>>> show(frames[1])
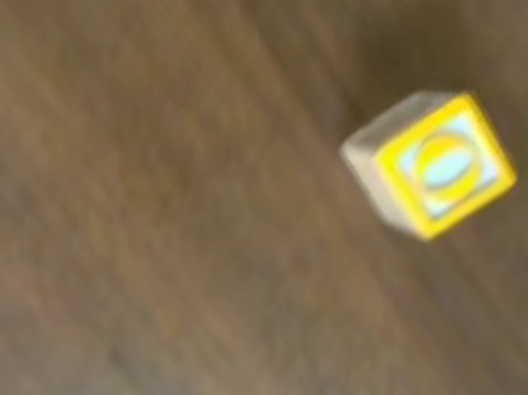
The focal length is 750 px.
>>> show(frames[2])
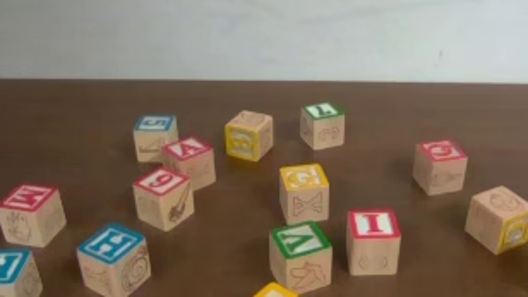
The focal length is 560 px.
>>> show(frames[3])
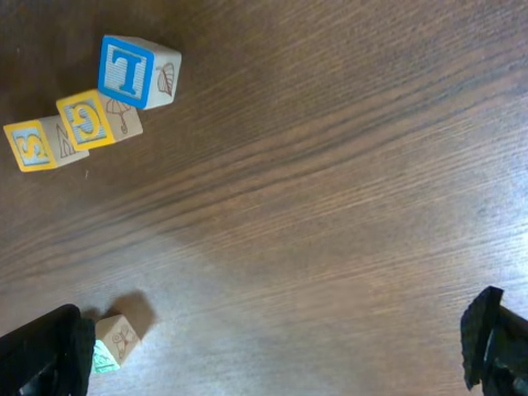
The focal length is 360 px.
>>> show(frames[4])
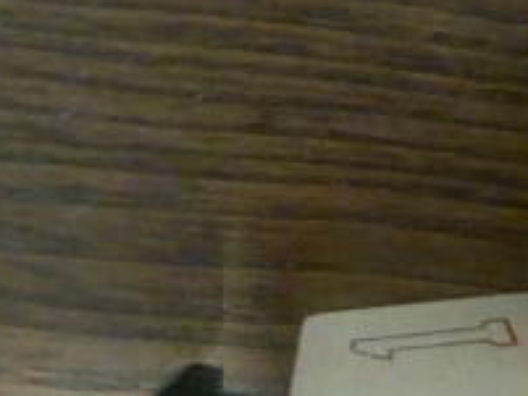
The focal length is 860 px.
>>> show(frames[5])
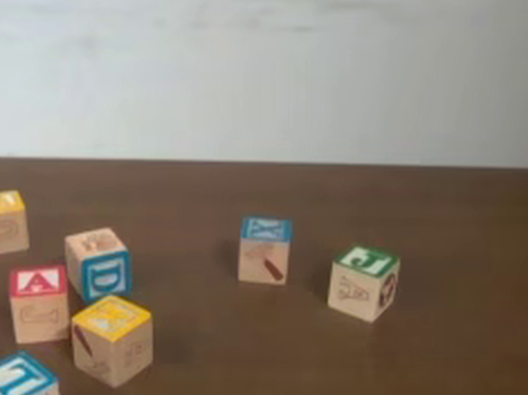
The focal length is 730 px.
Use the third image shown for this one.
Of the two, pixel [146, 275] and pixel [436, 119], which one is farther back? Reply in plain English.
Pixel [146, 275] is the farther one.
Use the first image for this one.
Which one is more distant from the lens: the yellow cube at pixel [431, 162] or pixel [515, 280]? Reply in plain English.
It would be pixel [515, 280].
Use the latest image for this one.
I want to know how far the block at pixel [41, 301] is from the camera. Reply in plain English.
Roughly 39.2 cm from the viewpoint.
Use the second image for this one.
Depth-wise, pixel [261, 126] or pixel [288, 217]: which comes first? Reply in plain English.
Pixel [288, 217] is nearer.
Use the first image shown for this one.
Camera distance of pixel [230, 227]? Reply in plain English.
Roughly 24.7 cm from the viewpoint.
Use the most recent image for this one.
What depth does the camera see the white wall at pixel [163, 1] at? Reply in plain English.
Roughly 58.1 cm.
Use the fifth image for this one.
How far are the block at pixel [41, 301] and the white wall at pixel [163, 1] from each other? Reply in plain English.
~28.7 cm
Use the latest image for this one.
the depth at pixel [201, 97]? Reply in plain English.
It's 61.9 cm away.
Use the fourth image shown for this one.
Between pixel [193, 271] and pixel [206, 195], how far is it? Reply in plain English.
Approximately 1.0 cm.
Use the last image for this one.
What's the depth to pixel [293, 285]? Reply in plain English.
Roughly 46.5 cm.
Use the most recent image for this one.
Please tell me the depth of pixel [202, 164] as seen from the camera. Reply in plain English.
About 63.4 cm.
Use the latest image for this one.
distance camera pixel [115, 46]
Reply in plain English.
I'd say 59.2 cm.
